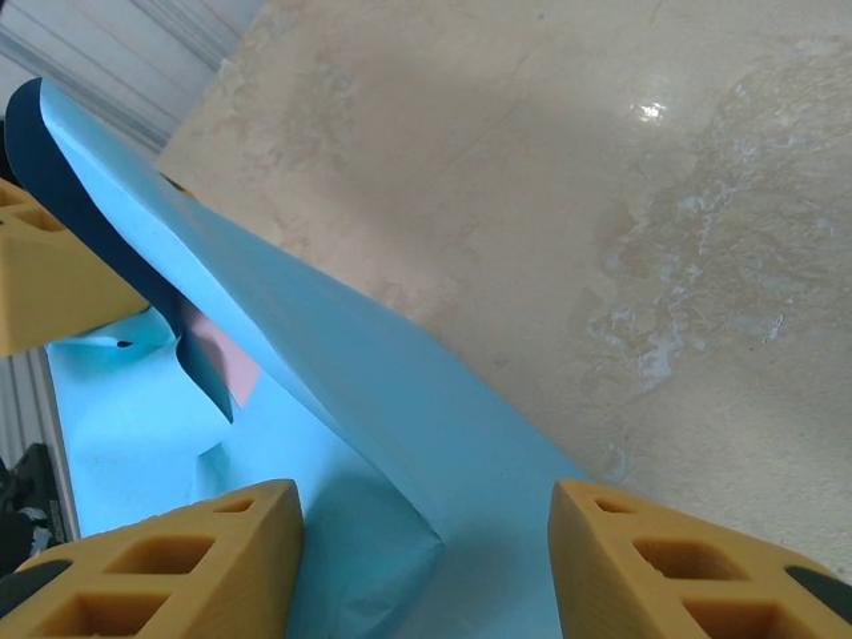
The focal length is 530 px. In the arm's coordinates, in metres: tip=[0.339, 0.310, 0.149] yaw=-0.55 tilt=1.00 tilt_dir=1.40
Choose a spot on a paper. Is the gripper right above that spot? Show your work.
Paper: at (374, 455)
Where the gripper would land: (426, 505)
Gap right in the picture ≈ 0.005 m (measured parallel to the ground, though from here the point appears left of the landing spot)
Gap up in the picture ≈ 0.005 m
Picture right, in the arm's axes = (cos(yaw), sin(yaw)) = (cos(-0.55), sin(-0.55)) = (0.853, -0.523)
Picture up, in the arm's axes = (-sin(yaw), cos(yaw)) = (0.523, 0.853)
Move = gap right × picture right + gap up × picture up = 0.005 × (0.853, -0.523) + 0.005 × (0.523, 0.853) = (0.007, 0.002) m
Goal = tip + move = (0.339, 0.310) + (0.007, 0.002) = (0.346, 0.312) m
Distance to move = √(0.007² + 0.002²) = 0.007 m
Lined up (within 0.02 m)? 0.007 < 0.02, so yes
